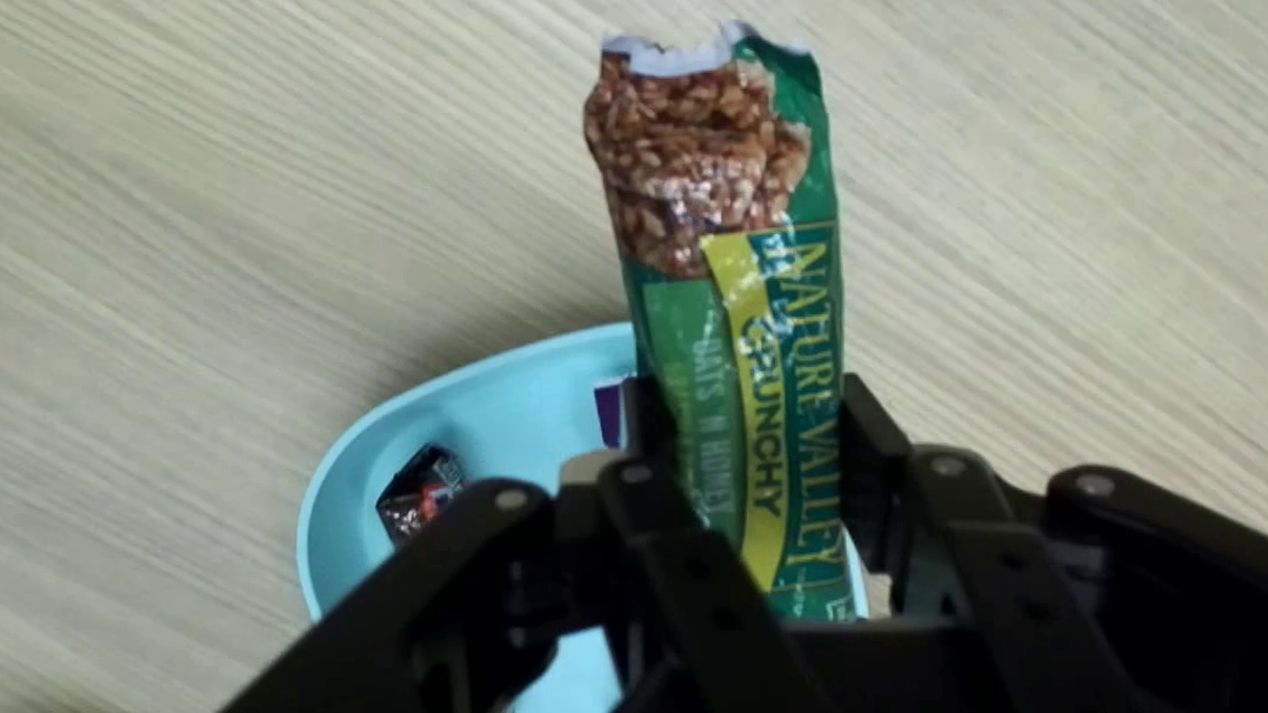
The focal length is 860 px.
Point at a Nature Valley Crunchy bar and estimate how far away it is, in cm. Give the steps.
Pixel: (707, 132)
Opposite edges: (639, 339), (840, 316)
Size in the image = √((840 − 639)² + (339 − 316)²) = 202 px
Actual size ≈ 3.6 cm
Distance = focal length × actual size / size in the image = 860 × 3.6 / 202 = 15.3 cm
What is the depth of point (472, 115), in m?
0.291
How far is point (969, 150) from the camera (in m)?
0.300
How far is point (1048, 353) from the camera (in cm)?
31.9
